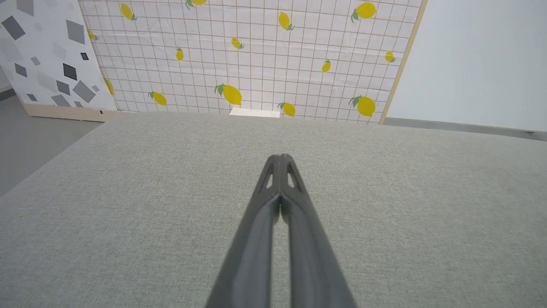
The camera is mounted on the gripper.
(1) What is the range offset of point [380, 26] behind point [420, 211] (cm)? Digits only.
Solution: 50.9
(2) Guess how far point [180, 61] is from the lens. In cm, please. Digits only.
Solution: 85.0
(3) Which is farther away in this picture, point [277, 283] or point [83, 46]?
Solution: point [83, 46]
